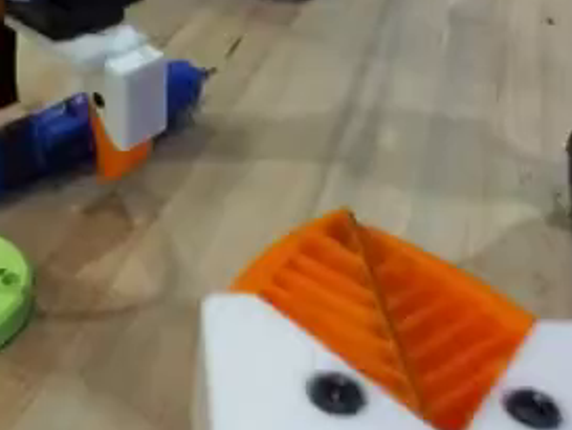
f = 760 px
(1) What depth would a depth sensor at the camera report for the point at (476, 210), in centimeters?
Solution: The z-distance from the camera to the point at (476, 210) is 51.4 centimetres.
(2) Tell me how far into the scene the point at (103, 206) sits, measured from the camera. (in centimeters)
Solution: In camera coordinates, the point at (103, 206) has a depth of 47.2 centimetres.
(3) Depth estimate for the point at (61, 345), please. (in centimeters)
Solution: From the viewpoint of this photo, the point at (61, 345) is 37.5 centimetres away.
